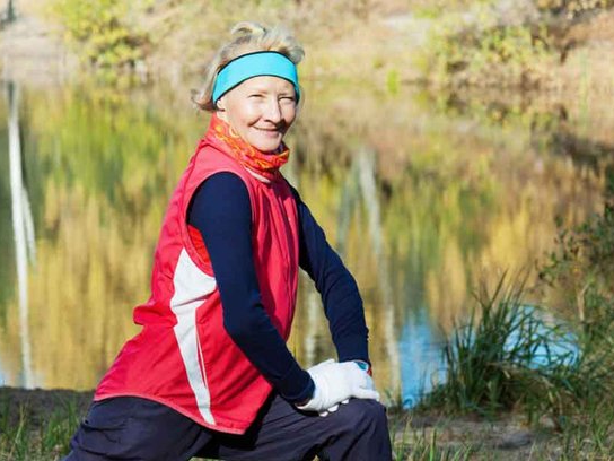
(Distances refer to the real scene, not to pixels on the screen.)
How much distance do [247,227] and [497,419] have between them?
614 centimetres

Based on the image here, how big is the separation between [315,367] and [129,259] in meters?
19.4

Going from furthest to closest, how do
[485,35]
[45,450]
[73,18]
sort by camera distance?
1. [73,18]
2. [485,35]
3. [45,450]

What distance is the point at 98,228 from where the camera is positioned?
27.6m

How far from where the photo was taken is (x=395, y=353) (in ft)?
57.3

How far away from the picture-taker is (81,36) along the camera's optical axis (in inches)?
2958

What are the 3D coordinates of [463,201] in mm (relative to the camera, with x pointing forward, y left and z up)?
(30890, -2191, 403)

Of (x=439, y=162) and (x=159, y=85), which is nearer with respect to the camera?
(x=439, y=162)

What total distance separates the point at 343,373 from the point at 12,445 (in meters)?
2.85

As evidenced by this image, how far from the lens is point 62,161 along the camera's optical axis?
38.2 m

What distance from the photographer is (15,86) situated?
200 feet

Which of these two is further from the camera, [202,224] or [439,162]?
[439,162]

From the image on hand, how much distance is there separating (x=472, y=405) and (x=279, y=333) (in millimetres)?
6493

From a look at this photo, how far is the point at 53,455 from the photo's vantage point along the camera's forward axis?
7.88m

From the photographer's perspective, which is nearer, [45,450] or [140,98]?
[45,450]

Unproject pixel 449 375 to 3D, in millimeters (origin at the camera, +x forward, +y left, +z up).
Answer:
(11810, -765, -777)

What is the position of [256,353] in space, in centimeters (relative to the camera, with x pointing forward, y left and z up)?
(503, 11, -28)

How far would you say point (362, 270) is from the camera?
2313 centimetres

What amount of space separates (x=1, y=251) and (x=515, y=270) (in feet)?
22.9

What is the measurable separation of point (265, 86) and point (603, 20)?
166ft

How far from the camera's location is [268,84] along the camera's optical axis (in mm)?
5377

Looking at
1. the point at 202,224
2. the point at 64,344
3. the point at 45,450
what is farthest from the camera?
the point at 64,344

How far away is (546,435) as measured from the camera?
9975 mm
